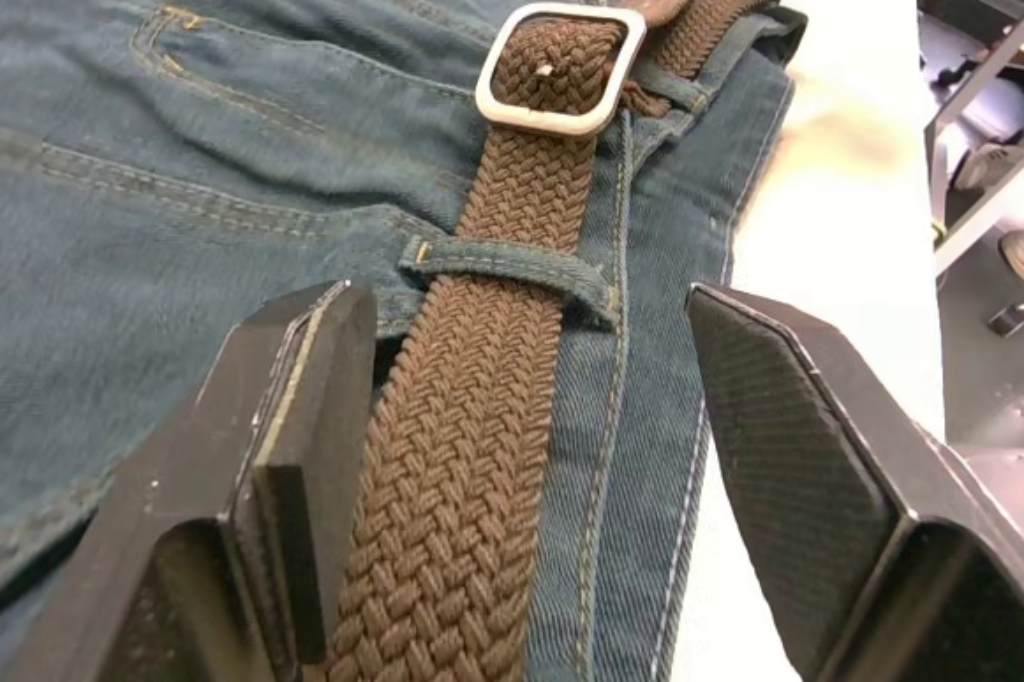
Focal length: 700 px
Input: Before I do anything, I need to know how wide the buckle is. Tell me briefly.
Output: I'd put it at 4.3 cm.
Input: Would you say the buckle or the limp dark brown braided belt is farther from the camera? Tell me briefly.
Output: The buckle, it's more distant.
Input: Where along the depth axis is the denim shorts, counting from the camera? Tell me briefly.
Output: 22.1 cm or so.
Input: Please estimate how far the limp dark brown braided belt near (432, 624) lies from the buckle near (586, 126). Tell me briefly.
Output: My estimate is 13.9 cm.
